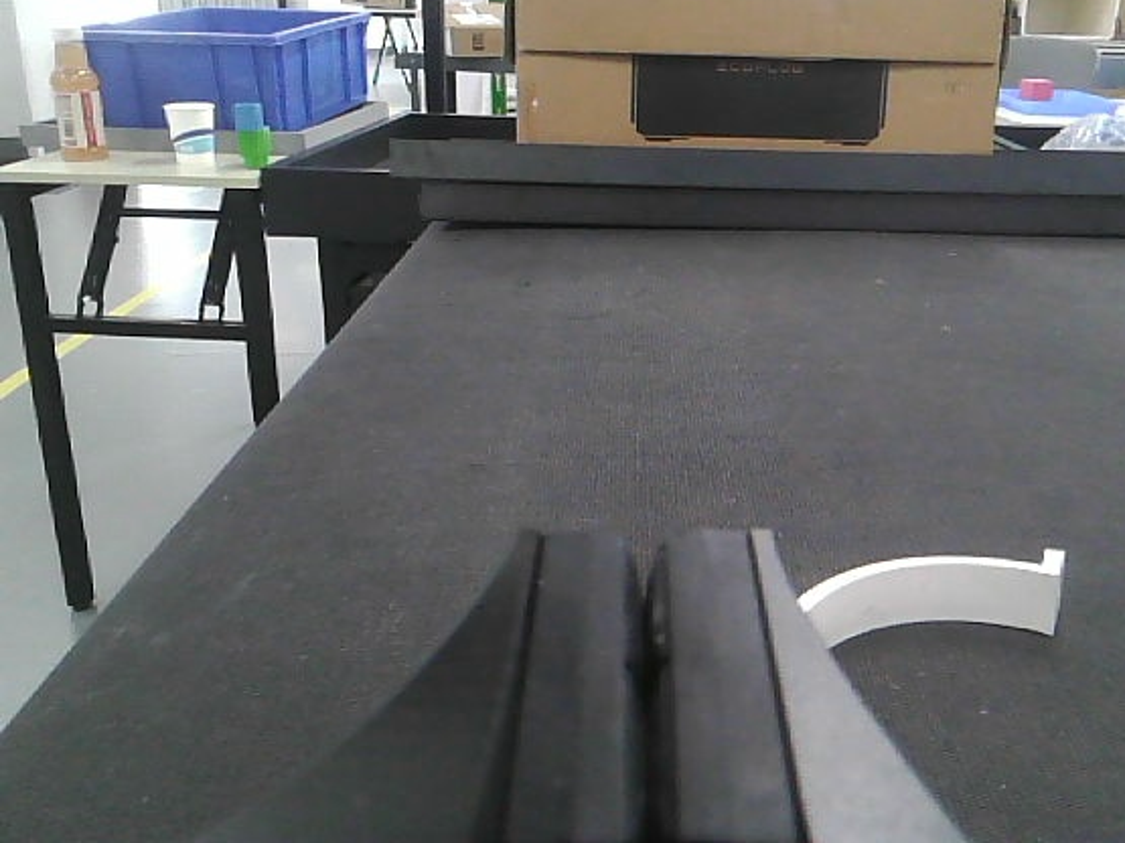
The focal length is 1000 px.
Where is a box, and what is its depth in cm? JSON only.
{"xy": [761, 31], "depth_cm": 91.5}
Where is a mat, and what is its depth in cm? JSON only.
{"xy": [811, 375], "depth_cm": 60.7}
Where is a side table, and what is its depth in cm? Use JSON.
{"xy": [122, 163], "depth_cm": 133.9}
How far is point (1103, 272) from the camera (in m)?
0.839
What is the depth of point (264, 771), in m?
0.309
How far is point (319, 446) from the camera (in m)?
0.513
